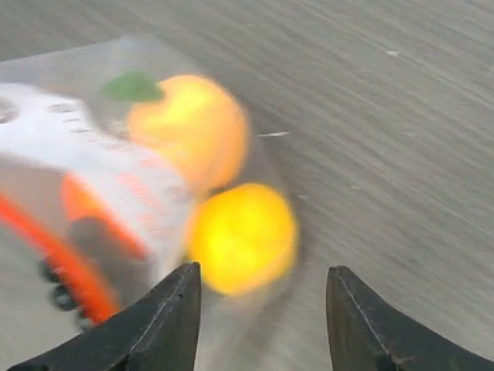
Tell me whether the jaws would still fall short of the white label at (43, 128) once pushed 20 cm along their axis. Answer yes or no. no
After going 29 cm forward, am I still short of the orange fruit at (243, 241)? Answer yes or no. no
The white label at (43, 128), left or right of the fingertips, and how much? Looks like 9.2 cm to the left.
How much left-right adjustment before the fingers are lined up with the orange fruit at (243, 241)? That's 1.5 cm to the left.
